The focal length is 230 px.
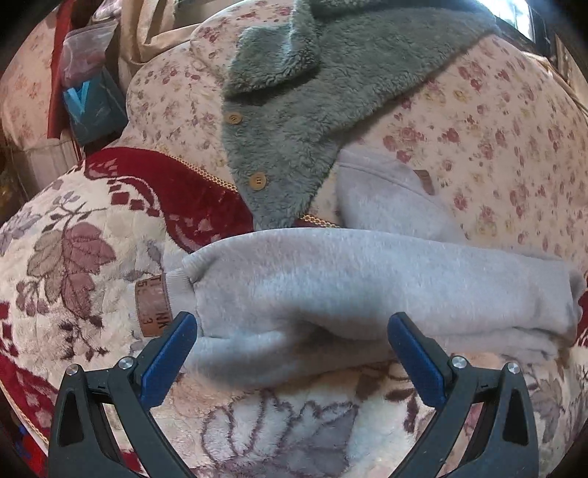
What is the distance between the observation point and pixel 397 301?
0.162 m

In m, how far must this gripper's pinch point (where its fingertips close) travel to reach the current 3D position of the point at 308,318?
0.047

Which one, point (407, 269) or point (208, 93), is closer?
point (407, 269)

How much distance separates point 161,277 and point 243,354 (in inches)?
4.01

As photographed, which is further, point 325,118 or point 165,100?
point 165,100

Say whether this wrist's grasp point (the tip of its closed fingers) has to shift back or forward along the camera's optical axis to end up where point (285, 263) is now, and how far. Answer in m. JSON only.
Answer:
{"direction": "forward", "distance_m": 0.059}

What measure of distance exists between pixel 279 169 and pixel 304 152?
0.045 meters

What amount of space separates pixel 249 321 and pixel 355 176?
18.2cm

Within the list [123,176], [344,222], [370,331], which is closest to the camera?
[370,331]

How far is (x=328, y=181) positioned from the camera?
0.325m

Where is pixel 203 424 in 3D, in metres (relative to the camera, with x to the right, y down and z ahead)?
(-0.077, 0.155, 0.140)

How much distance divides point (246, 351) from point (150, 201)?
0.282 metres

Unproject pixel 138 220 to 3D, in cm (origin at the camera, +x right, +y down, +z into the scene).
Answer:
(-22.8, -4.0, 27.8)

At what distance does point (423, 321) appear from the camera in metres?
0.156

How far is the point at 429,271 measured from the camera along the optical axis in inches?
6.82

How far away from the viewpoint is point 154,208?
0.306m

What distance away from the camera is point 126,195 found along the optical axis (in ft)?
0.918

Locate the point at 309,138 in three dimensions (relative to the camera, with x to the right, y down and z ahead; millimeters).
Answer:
(24, -145, 278)

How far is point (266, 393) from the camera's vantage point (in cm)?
17.0

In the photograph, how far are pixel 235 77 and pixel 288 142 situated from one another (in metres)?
0.150

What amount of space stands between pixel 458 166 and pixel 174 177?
1.570 ft

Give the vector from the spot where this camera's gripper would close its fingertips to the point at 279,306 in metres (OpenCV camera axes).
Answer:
(-0.010, 0.013, 0.048)

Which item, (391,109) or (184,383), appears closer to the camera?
(184,383)

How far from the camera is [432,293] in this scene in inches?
6.43

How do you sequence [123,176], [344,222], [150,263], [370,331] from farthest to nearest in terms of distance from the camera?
[123,176] > [150,263] > [344,222] > [370,331]

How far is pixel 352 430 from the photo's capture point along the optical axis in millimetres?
140

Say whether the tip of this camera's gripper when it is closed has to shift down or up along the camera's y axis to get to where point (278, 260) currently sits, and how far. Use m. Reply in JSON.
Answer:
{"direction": "up", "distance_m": 0.023}
